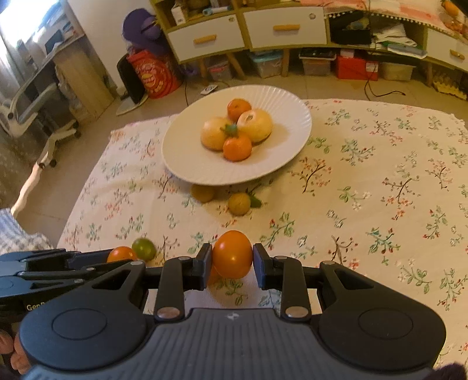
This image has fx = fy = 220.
Query: If the green fruit @ (x=143, y=247) rolls and bumps the orange fruit @ (x=236, y=148), does the orange fruit @ (x=236, y=148) get pushed left or right as the camera sees it?
Result: right
Query: Suppose the image is a map with north at the bottom. Is the orange fruit @ (x=236, y=148) north of the green fruit @ (x=143, y=247)?
Result: no
Query: Should a gripper that must stay clear of the orange fruit @ (x=236, y=148) avoid moving left from the green fruit @ (x=143, y=247), as seen by the camera?
Result: no
